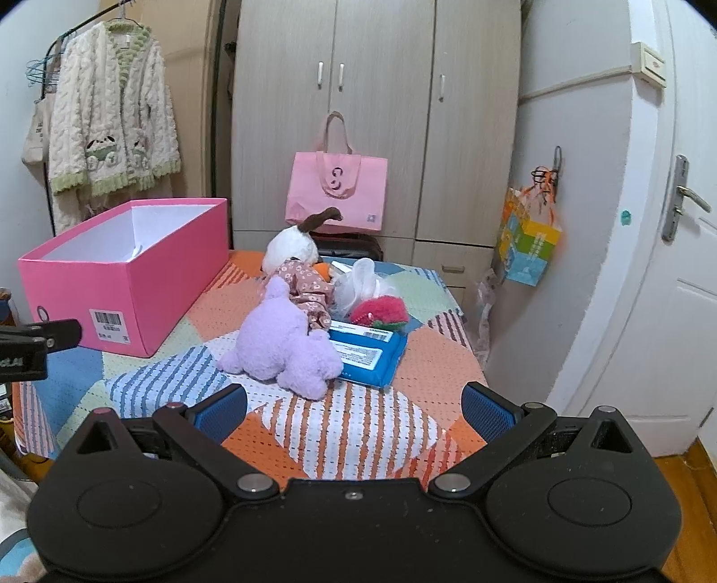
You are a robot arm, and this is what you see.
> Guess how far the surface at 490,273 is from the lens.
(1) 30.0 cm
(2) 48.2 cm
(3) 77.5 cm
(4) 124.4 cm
(4) 124.4 cm
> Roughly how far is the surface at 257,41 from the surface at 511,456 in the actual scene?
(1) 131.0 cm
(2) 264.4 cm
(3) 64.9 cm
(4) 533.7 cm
(1) 131.0 cm
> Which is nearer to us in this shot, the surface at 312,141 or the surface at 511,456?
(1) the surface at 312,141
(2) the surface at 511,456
(2) the surface at 511,456
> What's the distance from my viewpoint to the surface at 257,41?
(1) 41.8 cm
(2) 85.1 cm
(2) 85.1 cm
